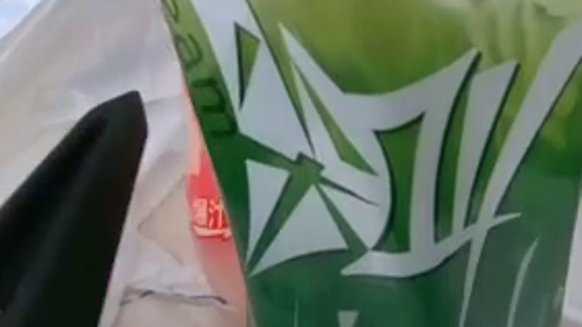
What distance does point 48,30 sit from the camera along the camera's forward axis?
216mm

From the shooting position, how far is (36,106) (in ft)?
0.734

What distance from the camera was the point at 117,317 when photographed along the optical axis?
21.2 cm

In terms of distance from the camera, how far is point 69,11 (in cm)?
21.6

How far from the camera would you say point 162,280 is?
215 mm

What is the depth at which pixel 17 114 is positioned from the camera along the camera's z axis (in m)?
0.221

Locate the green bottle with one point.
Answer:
[398, 181]

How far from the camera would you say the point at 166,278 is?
0.704 feet

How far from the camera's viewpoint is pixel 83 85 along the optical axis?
0.229m
